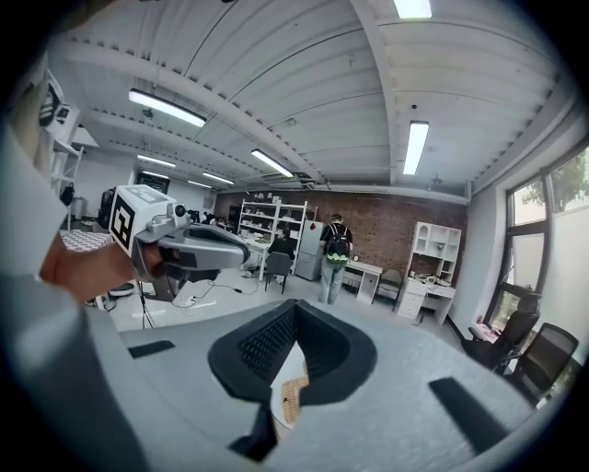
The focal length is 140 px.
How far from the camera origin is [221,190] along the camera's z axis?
5.728m

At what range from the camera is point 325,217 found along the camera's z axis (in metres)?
3.925

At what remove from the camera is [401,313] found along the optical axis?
203.7 centimetres

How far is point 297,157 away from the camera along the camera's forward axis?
2.857 m

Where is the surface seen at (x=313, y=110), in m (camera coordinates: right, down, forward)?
(0.234, -1.643, 1.502)

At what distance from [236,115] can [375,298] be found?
4381mm

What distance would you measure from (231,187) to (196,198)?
1.560 metres

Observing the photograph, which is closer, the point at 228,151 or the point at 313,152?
the point at 313,152

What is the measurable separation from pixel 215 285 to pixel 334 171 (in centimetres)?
368.8

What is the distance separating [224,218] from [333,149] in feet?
17.255

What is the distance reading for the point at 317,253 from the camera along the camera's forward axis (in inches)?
134.48

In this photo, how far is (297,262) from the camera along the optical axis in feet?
11.952

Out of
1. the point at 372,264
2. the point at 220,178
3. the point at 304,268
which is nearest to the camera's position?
the point at 372,264

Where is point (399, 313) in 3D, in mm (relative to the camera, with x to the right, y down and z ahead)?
(1971, 1534, 2059)

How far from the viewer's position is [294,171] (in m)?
3.479

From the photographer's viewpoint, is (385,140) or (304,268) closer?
(385,140)

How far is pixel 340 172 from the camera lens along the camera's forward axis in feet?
11.066
